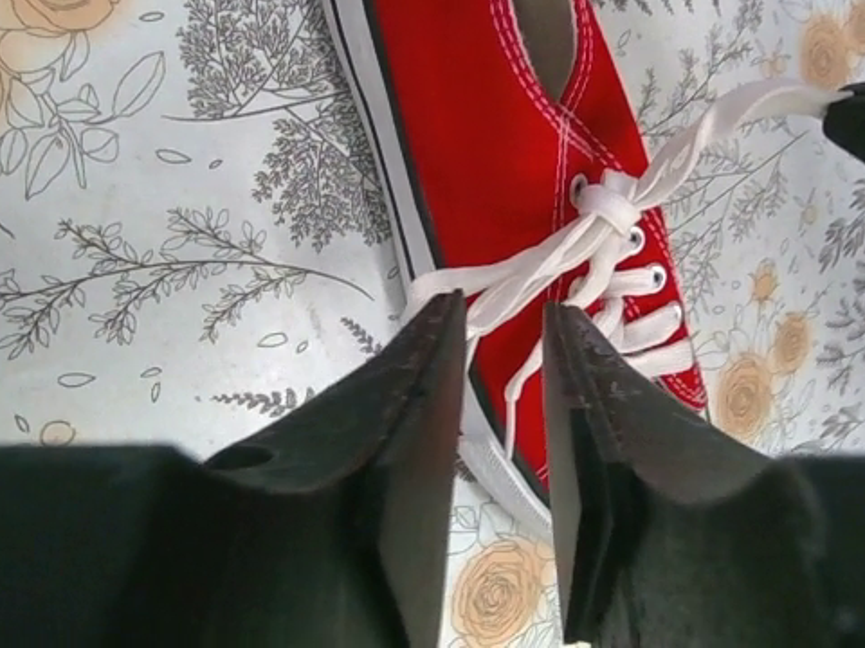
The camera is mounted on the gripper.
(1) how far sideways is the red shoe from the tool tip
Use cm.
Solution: 0.8 cm to the left
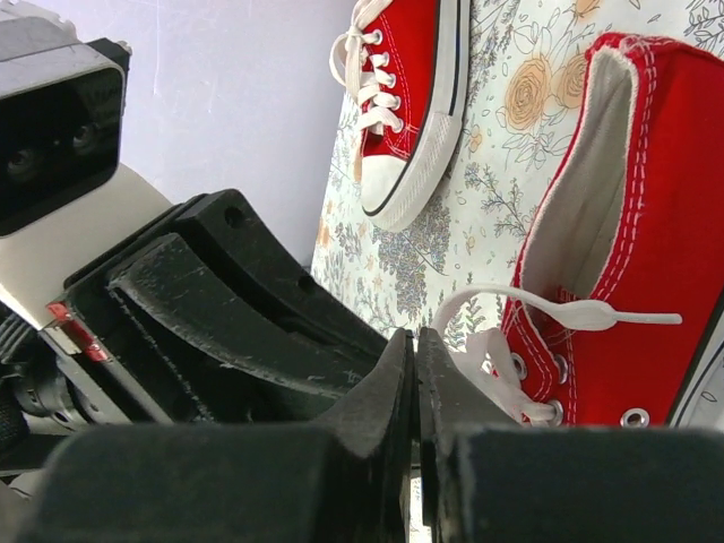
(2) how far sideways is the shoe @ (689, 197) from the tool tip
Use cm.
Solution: 7.1 cm to the right
